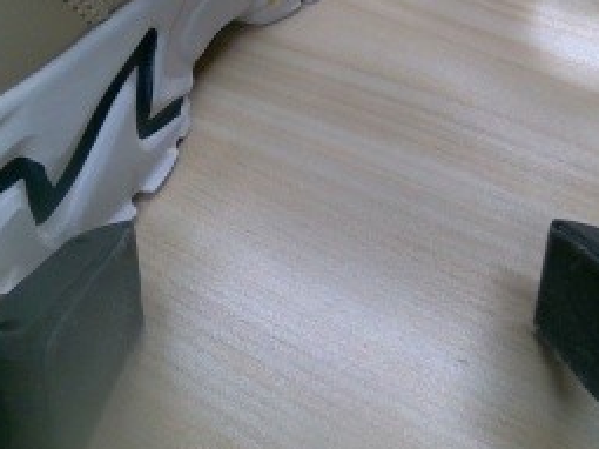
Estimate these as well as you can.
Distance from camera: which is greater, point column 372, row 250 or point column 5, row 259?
point column 372, row 250
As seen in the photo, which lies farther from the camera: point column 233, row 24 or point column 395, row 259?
point column 233, row 24
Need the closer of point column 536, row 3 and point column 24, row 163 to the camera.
point column 24, row 163
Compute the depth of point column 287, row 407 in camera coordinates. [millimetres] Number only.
98
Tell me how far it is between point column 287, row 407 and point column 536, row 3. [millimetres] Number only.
131
